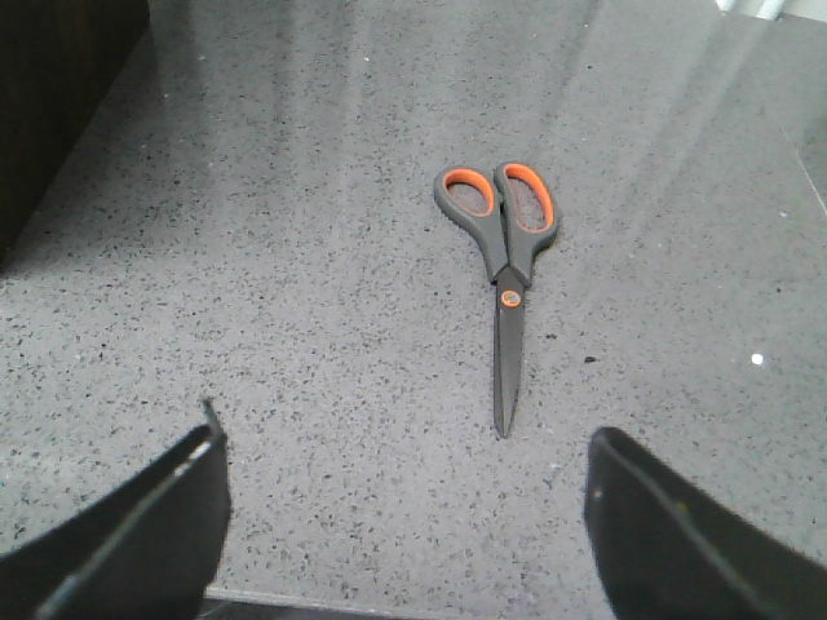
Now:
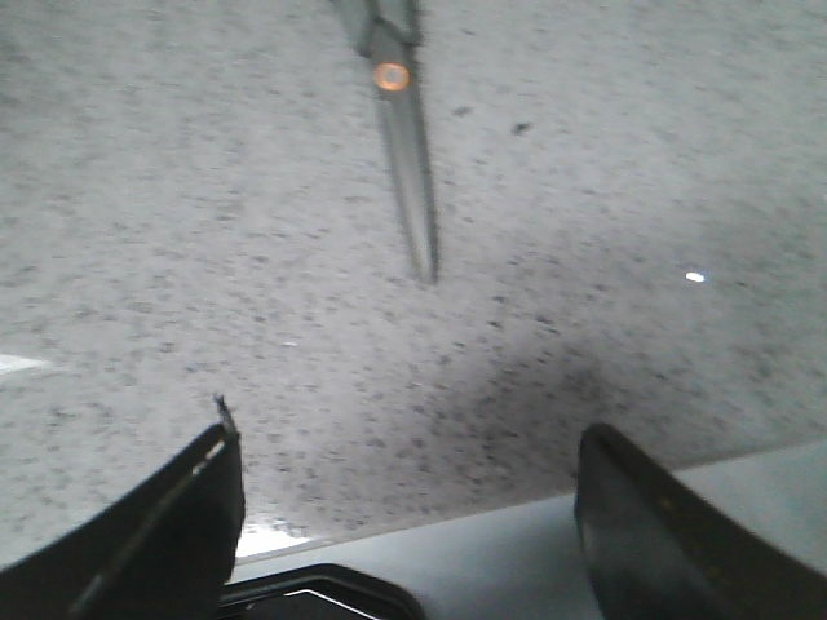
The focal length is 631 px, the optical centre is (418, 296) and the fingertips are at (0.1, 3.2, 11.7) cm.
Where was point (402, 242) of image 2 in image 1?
[489, 402]
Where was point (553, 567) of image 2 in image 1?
out of view
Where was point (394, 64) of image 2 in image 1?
[514, 291]
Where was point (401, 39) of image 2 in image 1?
[522, 281]
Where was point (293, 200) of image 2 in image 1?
[419, 351]
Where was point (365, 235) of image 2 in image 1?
[463, 389]
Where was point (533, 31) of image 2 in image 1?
[607, 307]
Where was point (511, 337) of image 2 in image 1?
[557, 496]
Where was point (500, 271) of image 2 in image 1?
[557, 446]
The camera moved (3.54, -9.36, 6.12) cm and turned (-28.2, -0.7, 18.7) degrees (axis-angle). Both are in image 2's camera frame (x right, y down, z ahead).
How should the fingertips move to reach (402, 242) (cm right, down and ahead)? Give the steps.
Same point in image 1: (489, 402)
Lens distortion: small
With the camera's turn undone = (489, 402) rotated by (28.2, 0.7, -18.7) degrees = (479, 56)
Shift in y = 56 - 242 = -186 px
Pixels from centre = 56 - 296 = -240 px
Depth = (focal length * move down - pixels from centre * move ahead) / shift = (631 * (-9.36) - (-240) * 6.12) / (-186) = (-5906.16 - (-1468.8)) / (-186) = -4437.36 / (-186) = 23.9 cm
Right of the camera = (x - centre x) * depth / focal length = (402 - 418) * 23.9 / 631 = -0.6 cm
Down from the camera = (y - centre y) * depth / focal length = (242 - 296) * 23.9 / 631 = -2.0 cm
From the fingertips = (right, down, depth) - fingertips = (-0.6, -2.0, 23.9) - (0.1, 3.2, 11.7) = (-0.7, -5.2, 12.2) cm
If I closed now, would that point be between the fingertips? no
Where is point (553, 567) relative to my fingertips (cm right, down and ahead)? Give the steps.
Same point in image 1: out of view, so can't triangulate
Depth: about 21.5 cm
Right of the camera = (x - centre x) * depth / focal length = (553 - 418) * 21.5 / 631 = 4.6 cm
Down from the camera = (y - centre y) * depth / focal length = (567 - 296) * 21.5 / 631 = 9.2 cm
From the fingertips = (right, down, depth) - fingertips = (4.6, 9.2, 21.5) - (0.1, 3.2, 11.7) = (4.5, 6.0, 9.8) cm
If I closed now, would that point be between the fingertips? no
